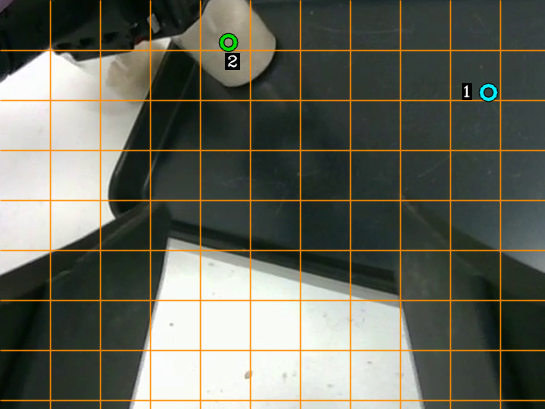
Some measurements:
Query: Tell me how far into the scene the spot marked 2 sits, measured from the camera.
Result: 365 mm
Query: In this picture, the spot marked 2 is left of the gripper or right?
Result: Left
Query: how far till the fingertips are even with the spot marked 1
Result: 142 mm
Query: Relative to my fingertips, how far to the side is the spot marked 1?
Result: 131 mm right
